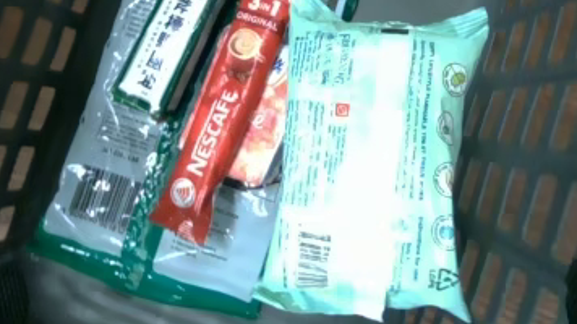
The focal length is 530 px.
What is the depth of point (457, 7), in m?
0.308
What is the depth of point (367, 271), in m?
0.192
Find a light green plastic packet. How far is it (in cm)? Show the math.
Position in the image: (360, 258)
Opposite edges: (362, 315), (391, 23)
Apparent span = √((391 − 362)² + (315 − 23)²) = 293 px
True span ≈ 11.0 cm
Depth = focal length × true span ÷ apparent span = 530 × 11.0 ÷ 293 = 19.9 cm
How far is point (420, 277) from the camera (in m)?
0.188
